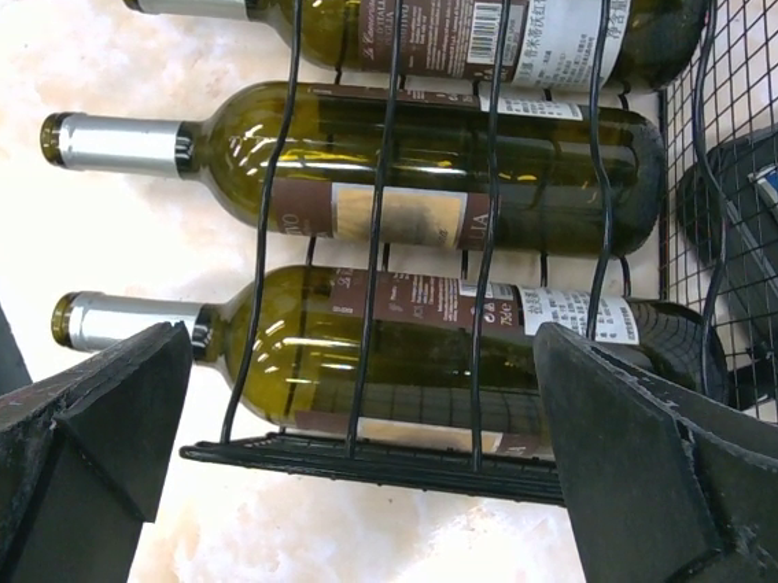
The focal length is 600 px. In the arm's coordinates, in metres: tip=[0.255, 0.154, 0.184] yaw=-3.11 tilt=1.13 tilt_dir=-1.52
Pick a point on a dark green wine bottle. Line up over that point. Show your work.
Dark green wine bottle: pixel (305, 360)
Where the gripper would land: (367, 364)
Gap right in the image ≈ -0.027 m
Gap up in the image ≈ 0.005 m
Image right, in the arm's axes = (cos(yaw), sin(yaw)) = (cos(-3.11), sin(-3.11)) = (-1.000, -0.032)
Image up, in the arm's axes = (-sin(yaw), cos(yaw)) = (0.032, -1.000)
Move = gap right × image right + gap up × image up = -0.027 × (-1.000, -0.032) + 0.005 × (0.032, -1.000) = (0.027, -0.004) m
Target = tip + move = (0.255, 0.154) + (0.027, -0.004) = (0.282, 0.150) m
Length of the move = √(0.027² + (-0.004)²) = 0.027 m
Already lined up (within 0.02 m)? 0.027 ≥ 0.02, so no
